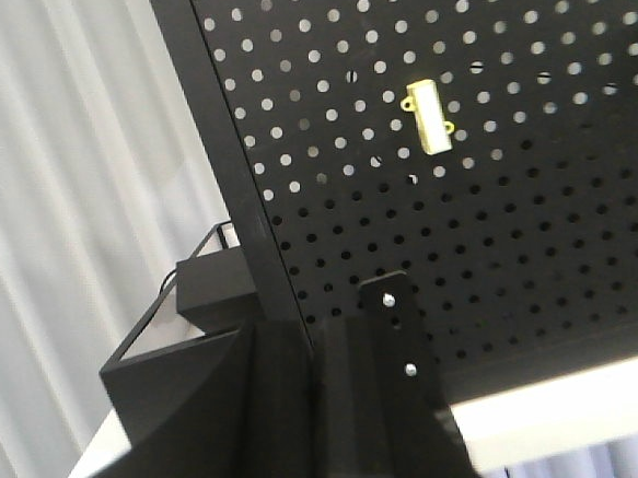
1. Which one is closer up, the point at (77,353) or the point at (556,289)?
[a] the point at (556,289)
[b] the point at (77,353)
[a]
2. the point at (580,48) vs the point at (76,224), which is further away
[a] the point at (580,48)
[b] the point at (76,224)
[b]
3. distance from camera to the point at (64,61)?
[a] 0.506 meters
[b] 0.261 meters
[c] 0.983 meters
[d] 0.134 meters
[c]
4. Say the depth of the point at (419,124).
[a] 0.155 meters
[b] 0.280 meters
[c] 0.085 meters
[b]
